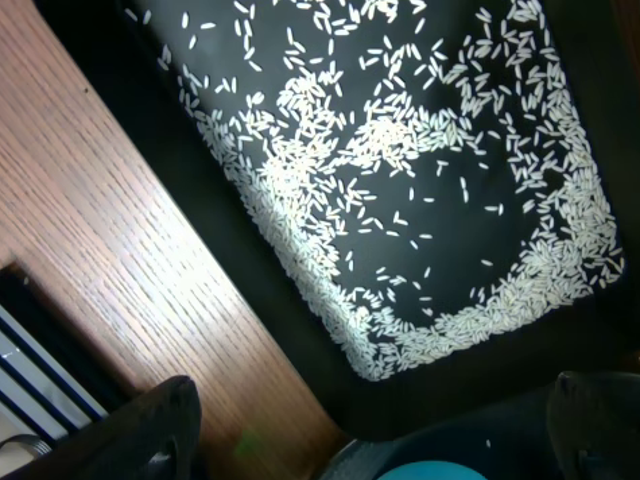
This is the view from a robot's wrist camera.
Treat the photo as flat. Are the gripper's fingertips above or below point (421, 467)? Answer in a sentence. In the photo, the gripper's fingertips are above point (421, 467).
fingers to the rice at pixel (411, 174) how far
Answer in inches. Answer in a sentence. The straight-line distance between the gripper tips and the rice at pixel (411, 174) is 5.5 in.
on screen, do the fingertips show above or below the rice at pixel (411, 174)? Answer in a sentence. The fingertips appear below the rice at pixel (411, 174) in the 2D image.
